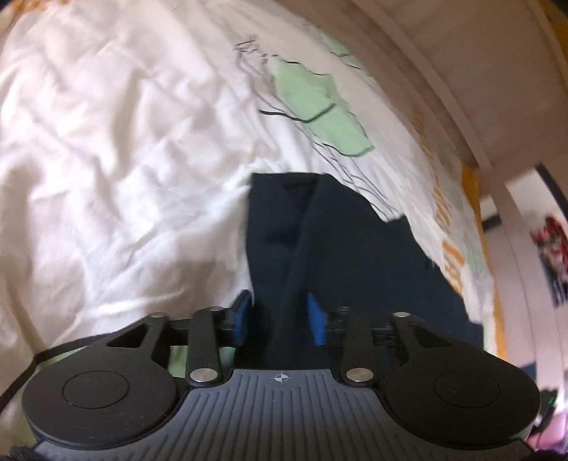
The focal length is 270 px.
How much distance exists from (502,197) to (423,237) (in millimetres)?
1040

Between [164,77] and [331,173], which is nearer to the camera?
[164,77]

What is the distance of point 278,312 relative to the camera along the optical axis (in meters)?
0.143

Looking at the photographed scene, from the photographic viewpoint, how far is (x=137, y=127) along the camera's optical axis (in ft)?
0.504

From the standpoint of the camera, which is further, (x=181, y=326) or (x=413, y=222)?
(x=413, y=222)

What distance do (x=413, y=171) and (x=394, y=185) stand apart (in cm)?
20.6

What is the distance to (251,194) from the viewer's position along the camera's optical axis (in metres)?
0.195

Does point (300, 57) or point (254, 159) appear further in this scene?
point (300, 57)

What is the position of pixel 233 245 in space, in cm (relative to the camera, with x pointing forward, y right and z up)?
(16.6, -3.0, -0.5)

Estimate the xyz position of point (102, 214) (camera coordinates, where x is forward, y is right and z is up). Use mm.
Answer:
(109, -88, 12)

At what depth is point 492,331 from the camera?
556 millimetres

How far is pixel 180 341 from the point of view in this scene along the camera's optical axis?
9.0 cm

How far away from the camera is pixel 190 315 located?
124mm

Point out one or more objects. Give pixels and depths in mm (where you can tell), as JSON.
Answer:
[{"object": "bedspread", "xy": [124, 159], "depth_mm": 138}, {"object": "dark navy garment", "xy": [355, 248]}]

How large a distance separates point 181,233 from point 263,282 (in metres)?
0.055

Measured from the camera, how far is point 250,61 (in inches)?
10.97

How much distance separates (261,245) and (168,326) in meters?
0.092

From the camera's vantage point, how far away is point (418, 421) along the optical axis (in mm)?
41
